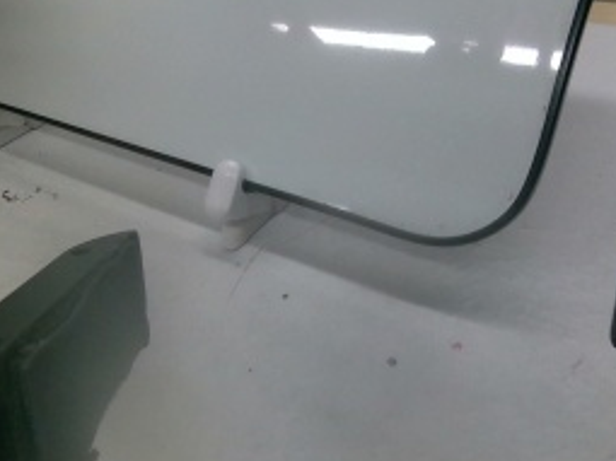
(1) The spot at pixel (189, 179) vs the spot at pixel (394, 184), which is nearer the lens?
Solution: the spot at pixel (394, 184)
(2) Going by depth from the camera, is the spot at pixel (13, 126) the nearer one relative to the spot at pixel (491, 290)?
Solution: no
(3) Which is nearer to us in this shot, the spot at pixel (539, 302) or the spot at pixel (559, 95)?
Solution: the spot at pixel (559, 95)
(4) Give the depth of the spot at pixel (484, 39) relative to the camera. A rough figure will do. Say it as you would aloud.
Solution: one hundred fifty-nine millimetres
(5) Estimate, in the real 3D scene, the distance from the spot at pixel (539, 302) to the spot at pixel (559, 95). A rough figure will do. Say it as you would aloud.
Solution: seventy-one millimetres
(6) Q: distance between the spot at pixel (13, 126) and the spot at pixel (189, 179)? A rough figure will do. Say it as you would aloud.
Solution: one hundred nineteen millimetres
